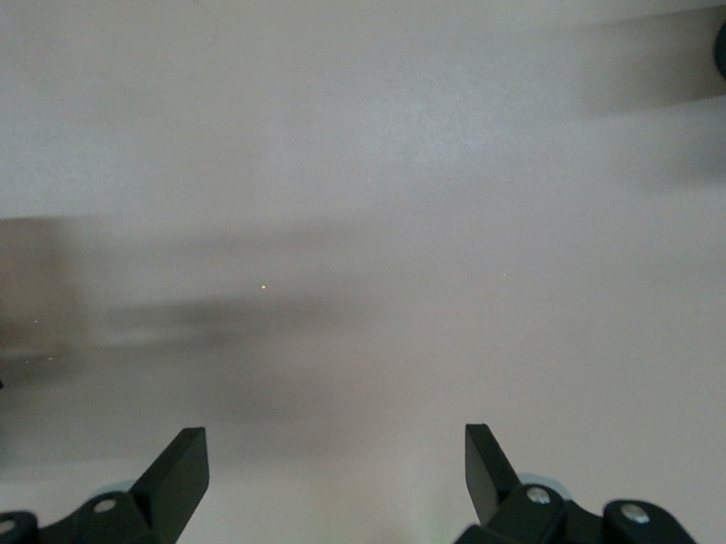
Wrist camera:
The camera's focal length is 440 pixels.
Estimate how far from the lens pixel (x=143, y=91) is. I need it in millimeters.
519 mm
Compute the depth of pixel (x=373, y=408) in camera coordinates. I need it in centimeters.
61.1 cm
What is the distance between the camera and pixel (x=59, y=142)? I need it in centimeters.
53.1 cm
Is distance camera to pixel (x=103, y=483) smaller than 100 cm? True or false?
true
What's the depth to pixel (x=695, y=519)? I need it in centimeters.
64.8 cm
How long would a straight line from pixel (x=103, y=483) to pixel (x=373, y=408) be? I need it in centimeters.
41.4 cm
